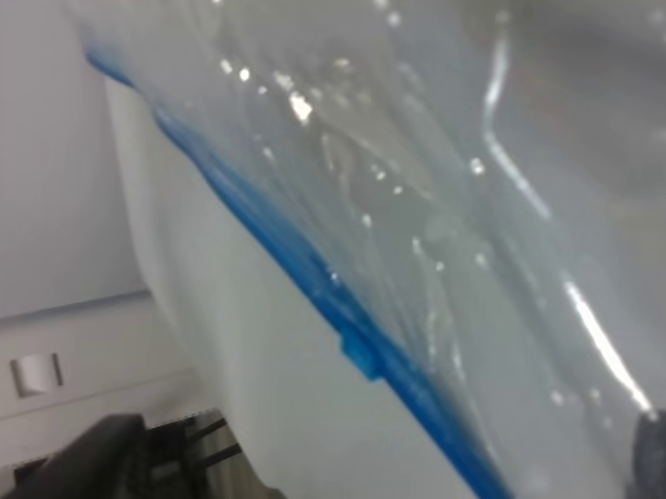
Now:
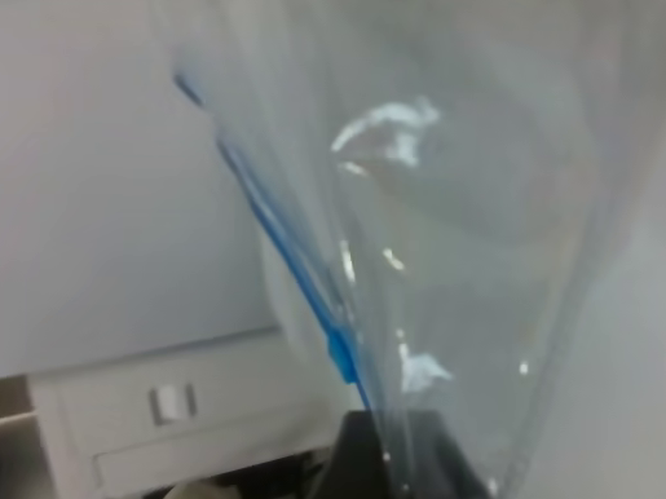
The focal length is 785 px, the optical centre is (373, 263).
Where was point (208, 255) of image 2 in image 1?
[67, 215]
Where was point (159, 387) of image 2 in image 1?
[21, 357]
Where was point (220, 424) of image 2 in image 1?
[90, 394]
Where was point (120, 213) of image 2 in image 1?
out of view
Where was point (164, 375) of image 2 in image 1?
[27, 344]
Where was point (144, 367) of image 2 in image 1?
[3, 337]
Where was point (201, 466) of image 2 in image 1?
[70, 438]
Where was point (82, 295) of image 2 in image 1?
out of view
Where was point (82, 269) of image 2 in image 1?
out of view
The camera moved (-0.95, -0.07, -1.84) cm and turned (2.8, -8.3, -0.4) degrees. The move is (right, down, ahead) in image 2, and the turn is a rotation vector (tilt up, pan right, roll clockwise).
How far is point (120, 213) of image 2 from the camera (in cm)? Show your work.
Match in image 1: out of view, so can't triangulate
Depth by eye ≈ 77.4 cm
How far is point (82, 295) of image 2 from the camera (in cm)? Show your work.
Match in image 1: out of view, so can't triangulate
Depth by eye ≈ 80.3 cm
